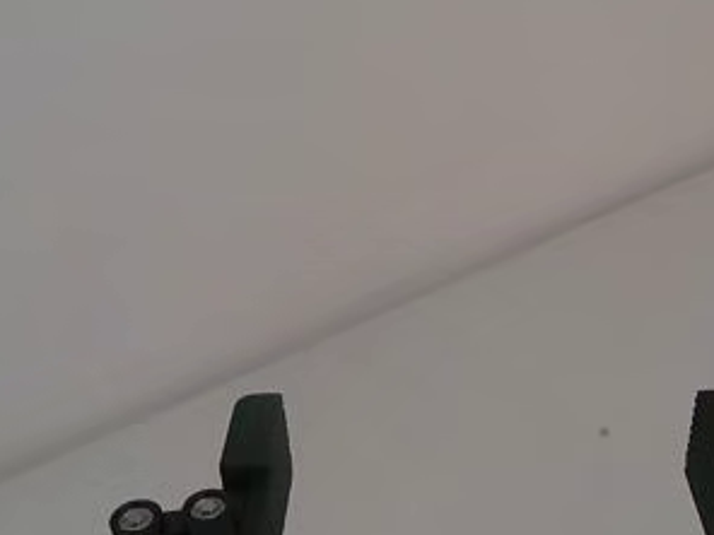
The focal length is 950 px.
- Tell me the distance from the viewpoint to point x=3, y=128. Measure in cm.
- About 39.0 centimeters
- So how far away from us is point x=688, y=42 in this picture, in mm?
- About 551 millimeters
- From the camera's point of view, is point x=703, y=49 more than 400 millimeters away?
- Yep
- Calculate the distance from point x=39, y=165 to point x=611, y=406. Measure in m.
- About 0.267 meters
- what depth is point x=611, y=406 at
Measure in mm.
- About 425 millimeters
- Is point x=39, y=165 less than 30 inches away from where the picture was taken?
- Yep
